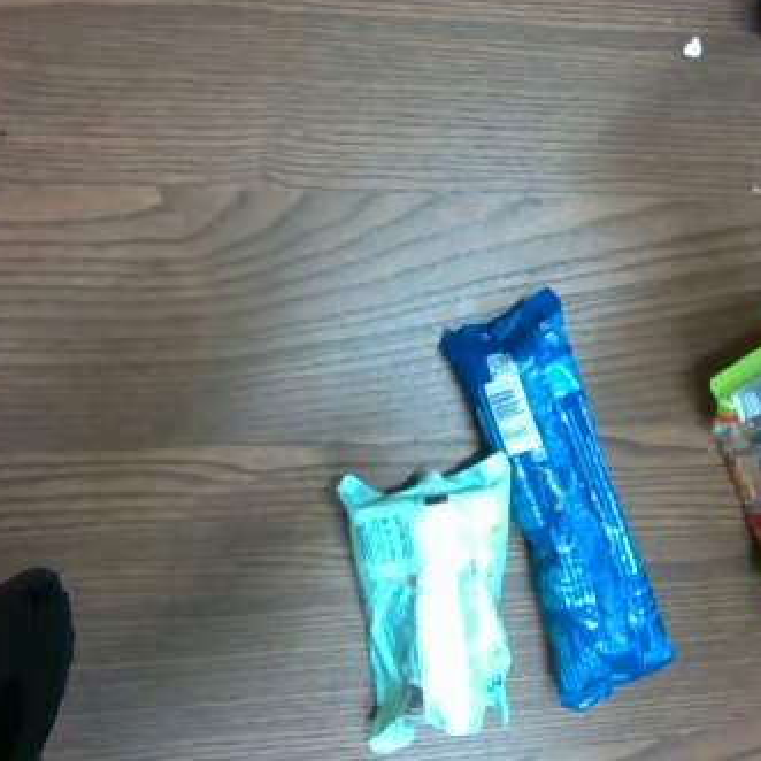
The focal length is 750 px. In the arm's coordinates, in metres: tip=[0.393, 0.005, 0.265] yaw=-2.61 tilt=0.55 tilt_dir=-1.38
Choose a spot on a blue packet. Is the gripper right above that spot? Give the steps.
Blue packet: at (509, 355)
Spot straight below the gripper: (337, 453)
Gap right in the image: about 0.078 m
Gap up in the image: about 0.048 m
Image right, in the arm's axes = (cos(yaw), sin(yaw)) = (cos(-2.61), sin(-2.61)) = (-0.862, -0.507)
Image up, in the arm's axes = (-sin(yaw), cos(yaw)) = (0.507, -0.862)
Move = gap right * image right + gap up * image up = 0.078 * (-0.862, -0.507) + 0.048 * (0.507, -0.862) = (-0.043, -0.081) m
Goal = tip + move = (0.393, 0.005) + (-0.043, -0.081) = (0.350, -0.076) m
Distance to move = sqrt((-0.043)^2 + (-0.081)^2) = 0.092 m
Lined up (within 0.02 m)? 0.092 >= 0.02, so no
